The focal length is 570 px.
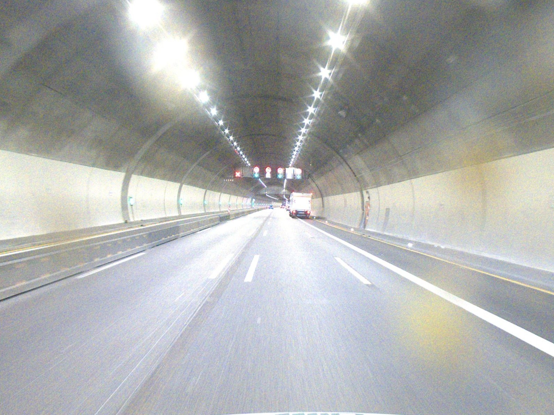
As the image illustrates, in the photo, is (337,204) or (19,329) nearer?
(19,329)

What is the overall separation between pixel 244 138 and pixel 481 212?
132 ft

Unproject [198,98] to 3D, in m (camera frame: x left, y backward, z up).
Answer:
(4.59, -33.23, 6.13)

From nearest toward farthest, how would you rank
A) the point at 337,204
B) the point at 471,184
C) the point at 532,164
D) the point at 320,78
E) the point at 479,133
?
the point at 532,164 < the point at 479,133 < the point at 471,184 < the point at 320,78 < the point at 337,204

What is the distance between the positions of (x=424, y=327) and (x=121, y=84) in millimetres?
20057

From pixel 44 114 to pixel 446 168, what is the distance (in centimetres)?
1578

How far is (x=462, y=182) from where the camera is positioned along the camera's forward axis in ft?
70.4

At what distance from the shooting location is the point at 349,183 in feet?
173

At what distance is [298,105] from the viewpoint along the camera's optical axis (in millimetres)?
37020

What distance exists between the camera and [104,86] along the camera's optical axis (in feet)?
76.9

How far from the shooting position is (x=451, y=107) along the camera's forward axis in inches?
750

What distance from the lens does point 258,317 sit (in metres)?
7.78

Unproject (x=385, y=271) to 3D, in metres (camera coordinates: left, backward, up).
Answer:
(-2.71, -14.09, -1.52)

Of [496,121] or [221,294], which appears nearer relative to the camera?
[221,294]

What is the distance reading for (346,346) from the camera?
6.26m

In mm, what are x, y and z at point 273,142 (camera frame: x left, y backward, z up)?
(442, -62854, 6907)

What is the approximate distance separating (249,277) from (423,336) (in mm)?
5930

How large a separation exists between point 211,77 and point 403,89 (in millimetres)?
11750

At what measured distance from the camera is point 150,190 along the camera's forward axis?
4324 cm

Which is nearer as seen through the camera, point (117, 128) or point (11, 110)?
point (11, 110)

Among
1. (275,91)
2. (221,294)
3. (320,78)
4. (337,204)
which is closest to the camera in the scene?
(221,294)

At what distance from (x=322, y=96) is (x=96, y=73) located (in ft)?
42.9

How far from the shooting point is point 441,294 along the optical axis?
10353mm
